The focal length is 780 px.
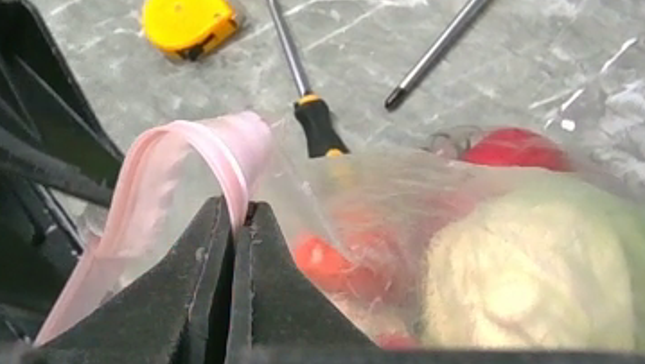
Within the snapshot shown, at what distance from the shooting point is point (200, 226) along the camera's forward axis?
0.124 meters

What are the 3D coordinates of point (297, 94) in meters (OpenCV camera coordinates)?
(-0.016, -0.056, 0.486)

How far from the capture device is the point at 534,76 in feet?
1.475

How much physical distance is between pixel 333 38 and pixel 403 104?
65 millimetres

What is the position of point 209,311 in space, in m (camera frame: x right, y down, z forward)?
(-0.014, 0.015, 0.094)

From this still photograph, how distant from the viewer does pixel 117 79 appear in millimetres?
526

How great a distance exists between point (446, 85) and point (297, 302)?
1.257 feet

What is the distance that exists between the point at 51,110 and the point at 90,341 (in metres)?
0.167

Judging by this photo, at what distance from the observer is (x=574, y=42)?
449mm

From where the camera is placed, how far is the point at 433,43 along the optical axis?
47.0 cm

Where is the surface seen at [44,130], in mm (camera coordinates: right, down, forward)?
(-82, -15, 222)

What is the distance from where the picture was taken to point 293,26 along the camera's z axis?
0.500 m

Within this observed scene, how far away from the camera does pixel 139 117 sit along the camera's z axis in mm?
512

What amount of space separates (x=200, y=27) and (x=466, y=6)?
0.547ft

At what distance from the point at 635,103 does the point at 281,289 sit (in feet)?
1.246

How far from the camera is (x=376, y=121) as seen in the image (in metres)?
0.468

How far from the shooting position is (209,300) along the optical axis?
0.315ft

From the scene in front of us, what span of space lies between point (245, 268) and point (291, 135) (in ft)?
1.241
